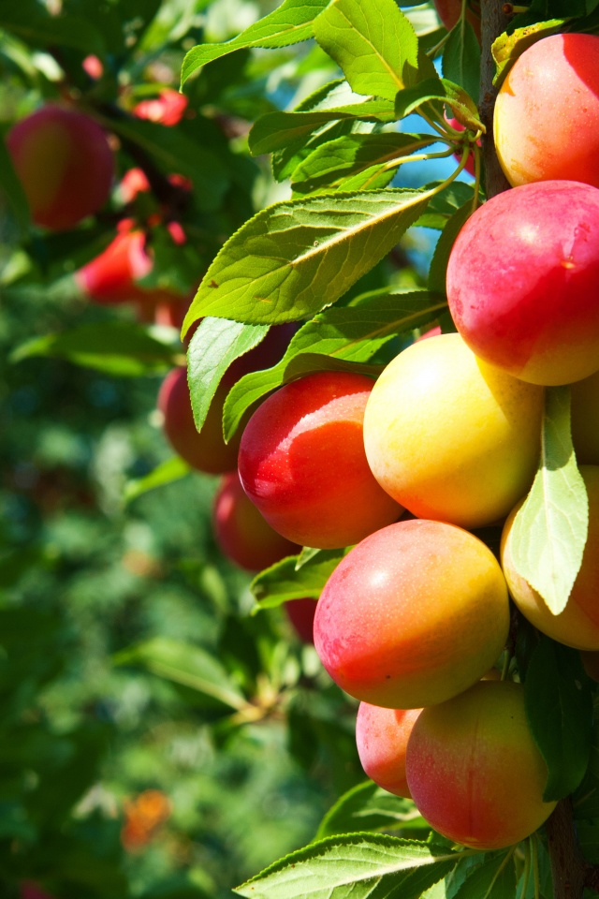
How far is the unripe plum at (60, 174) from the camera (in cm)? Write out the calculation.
Opposite edges: (43, 106), (84, 219)
True span ~ 4.7 cm
Apparent span = sqrt((84 - 43)**2 + (219 - 106)**2) = 120 px
Focal length ~ 2670 px
Distance from the camera = focal length * true span / apparent span = 2670 * 4.7 / 120 = 104.6 cm
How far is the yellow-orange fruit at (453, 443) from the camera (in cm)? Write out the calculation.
Opposite edges: (455, 333), (455, 525)
True span ~ 4.5 cm
Apparent span = 525 - 333 = 192 px
Distance from the camera = focal length * true span / apparent span = 2670 * 4.5 / 192 = 62.6 cm
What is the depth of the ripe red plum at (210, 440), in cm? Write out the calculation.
Opposite edges: (281, 324), (214, 475)
True span ~ 5.1 cm
Apparent span = sqrt((281 - 214)**2 + (475 - 324)**2) = 165 px
Distance from the camera = focal length * true span / apparent span = 2670 * 5.1 / 165 = 82.5 cm
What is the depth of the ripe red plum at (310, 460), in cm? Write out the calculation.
Opposite edges: (325, 372), (325, 549)
True span ~ 4.3 cm
Apparent span = 549 - 372 = 177 px
Distance from the camera = focal length * true span / apparent span = 2670 * 4.3 / 177 = 64.9 cm
